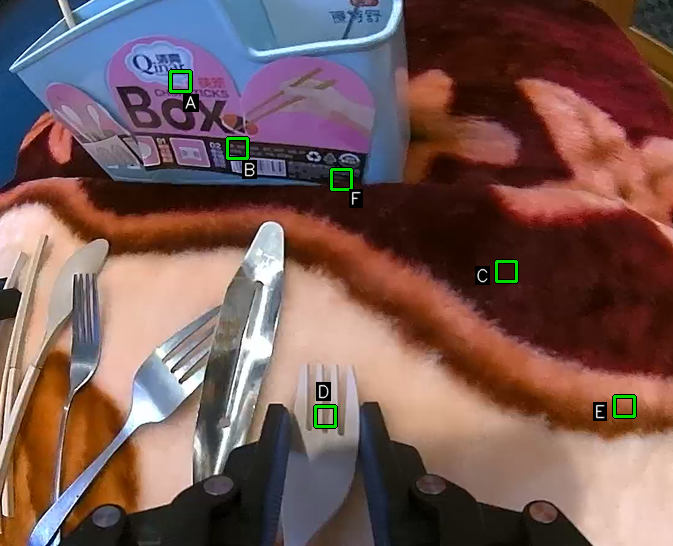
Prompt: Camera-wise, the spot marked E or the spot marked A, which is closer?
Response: The spot marked E

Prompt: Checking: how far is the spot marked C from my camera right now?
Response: Around 130 millimetres

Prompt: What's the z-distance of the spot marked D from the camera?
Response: Around 112 millimetres

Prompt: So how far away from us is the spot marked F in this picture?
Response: Around 165 millimetres

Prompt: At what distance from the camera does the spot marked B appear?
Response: Around 155 millimetres

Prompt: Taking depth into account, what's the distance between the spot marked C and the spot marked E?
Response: Around 69 millimetres

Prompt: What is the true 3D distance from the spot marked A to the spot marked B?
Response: Around 41 millimetres

